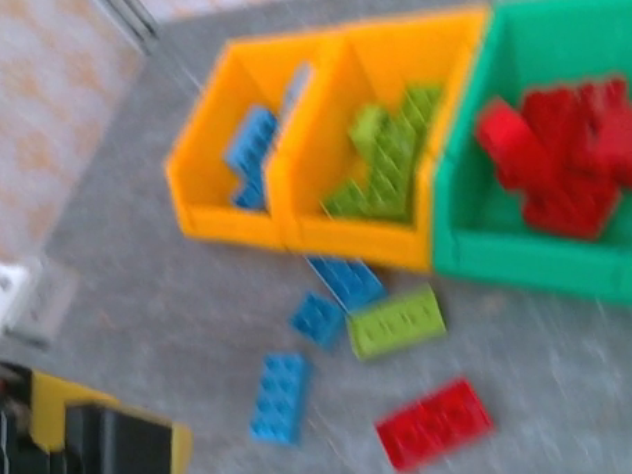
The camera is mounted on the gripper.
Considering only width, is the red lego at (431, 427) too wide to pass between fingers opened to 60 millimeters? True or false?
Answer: false
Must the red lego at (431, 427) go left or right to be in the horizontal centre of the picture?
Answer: left
